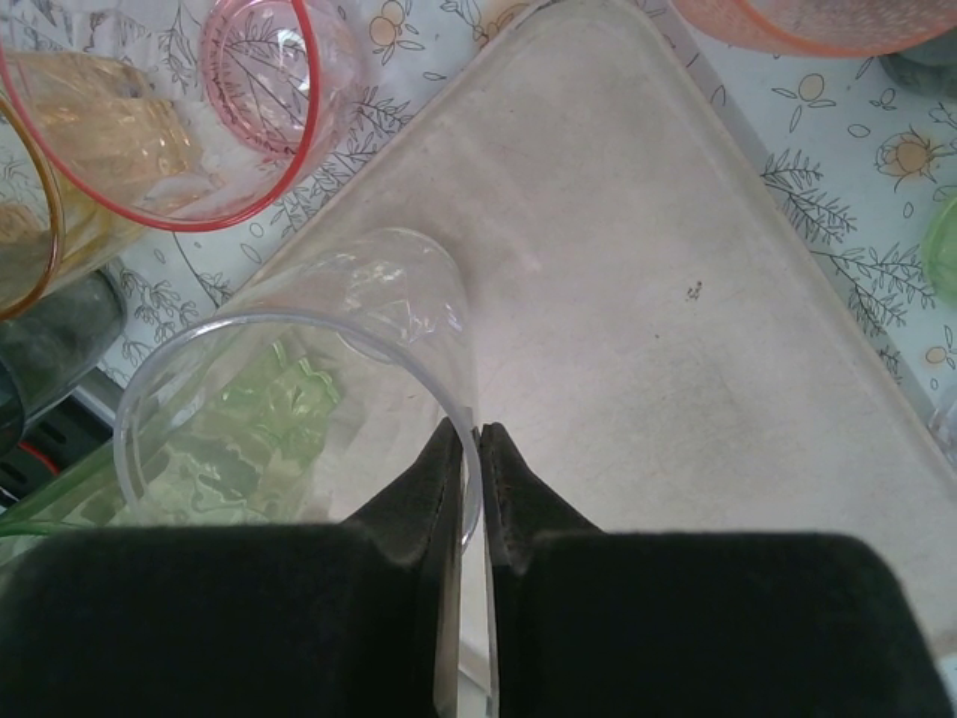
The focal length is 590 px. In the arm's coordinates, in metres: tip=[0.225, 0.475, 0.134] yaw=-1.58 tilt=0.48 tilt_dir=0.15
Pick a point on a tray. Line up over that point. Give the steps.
Tray: at (673, 362)
Going straight down, the gripper lands at: (500, 296)
Error right in the picture: about 0.079 m
Error up in the picture: about -0.029 m
Picture right, in the arm's axes = (cos(yaw), sin(yaw)) = (cos(-1.58), sin(-1.58)) = (-0.009, -1.000)
Picture up, in the arm's axes = (-sin(yaw), cos(yaw)) = (1.000, -0.009)
Move = error right * picture right + error up * picture up = 0.079 * (-0.009, -1.000) + (-0.029) * (1.000, -0.009) = (-0.030, -0.079) m
New position = tip + move = (0.225, 0.475) + (-0.030, -0.079) = (0.195, 0.396) m
Distance to move = sqrt((-0.030)^2 + (-0.079)^2) = 0.085 m
Lined up already (within 0.02 m)? 0.085 >= 0.02, so no
